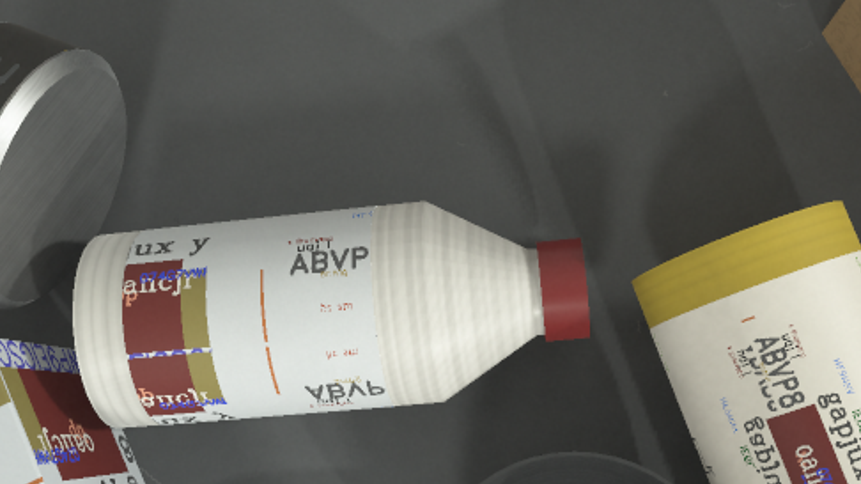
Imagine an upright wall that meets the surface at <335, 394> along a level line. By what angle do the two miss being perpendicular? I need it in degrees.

60 deg.

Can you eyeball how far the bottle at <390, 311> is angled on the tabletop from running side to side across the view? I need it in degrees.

5 deg.

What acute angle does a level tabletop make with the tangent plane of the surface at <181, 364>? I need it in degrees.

28 deg.

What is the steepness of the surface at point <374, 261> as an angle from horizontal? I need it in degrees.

19 deg.

